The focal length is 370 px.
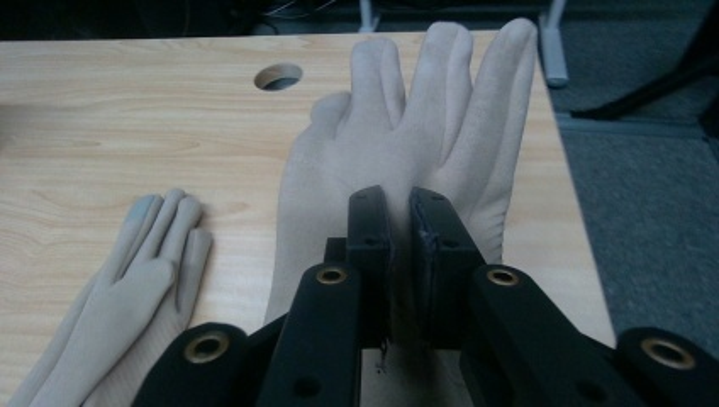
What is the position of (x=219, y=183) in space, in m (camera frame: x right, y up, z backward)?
(-0.107, 0.015, -0.283)

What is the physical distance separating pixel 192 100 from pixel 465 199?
1.051ft

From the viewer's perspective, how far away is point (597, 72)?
1231 millimetres

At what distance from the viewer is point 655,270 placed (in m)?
0.804

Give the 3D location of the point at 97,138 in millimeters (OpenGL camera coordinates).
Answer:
(-240, 60, -336)

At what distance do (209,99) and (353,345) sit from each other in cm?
35.9

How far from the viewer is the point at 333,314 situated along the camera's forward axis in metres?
0.061

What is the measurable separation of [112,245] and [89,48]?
1.123 feet

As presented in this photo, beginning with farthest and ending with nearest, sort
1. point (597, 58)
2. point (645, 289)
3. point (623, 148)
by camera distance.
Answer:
point (597, 58) → point (623, 148) → point (645, 289)

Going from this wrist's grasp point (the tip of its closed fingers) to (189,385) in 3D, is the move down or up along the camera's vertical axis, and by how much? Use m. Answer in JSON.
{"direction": "down", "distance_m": 0.018}

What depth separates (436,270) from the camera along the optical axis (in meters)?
0.077

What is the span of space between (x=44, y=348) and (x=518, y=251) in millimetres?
284

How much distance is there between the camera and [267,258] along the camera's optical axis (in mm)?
236

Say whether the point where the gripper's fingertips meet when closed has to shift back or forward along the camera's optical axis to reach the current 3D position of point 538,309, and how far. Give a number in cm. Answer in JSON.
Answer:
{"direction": "back", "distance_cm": 5.1}

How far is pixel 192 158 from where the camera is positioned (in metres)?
0.306

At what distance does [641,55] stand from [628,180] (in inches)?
24.25

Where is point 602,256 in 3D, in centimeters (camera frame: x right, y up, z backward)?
(55.4, -12.2, -83.2)

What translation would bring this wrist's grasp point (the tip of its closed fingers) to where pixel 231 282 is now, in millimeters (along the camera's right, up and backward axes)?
(-88, -43, -116)

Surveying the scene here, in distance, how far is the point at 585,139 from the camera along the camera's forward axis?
3.476 feet

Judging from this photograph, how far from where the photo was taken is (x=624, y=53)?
1287 mm

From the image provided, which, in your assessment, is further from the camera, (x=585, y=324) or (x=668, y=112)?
(x=668, y=112)

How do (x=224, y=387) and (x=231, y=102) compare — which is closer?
(x=224, y=387)

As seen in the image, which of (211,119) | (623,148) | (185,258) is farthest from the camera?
(623,148)

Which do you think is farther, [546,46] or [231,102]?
[546,46]

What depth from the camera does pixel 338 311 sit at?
62 millimetres

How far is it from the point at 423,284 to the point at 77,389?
188mm

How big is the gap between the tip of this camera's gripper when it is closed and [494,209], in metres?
0.047
